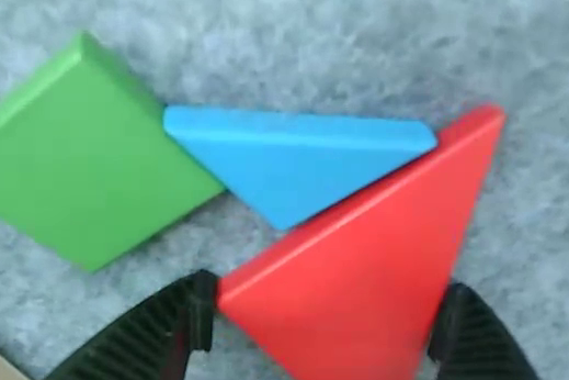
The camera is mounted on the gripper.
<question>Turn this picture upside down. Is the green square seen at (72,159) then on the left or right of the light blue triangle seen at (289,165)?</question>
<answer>Right.</answer>
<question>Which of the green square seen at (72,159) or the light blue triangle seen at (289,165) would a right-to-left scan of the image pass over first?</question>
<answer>The light blue triangle.</answer>
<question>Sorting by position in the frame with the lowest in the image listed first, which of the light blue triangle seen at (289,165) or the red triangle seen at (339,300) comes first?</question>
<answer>The red triangle.</answer>
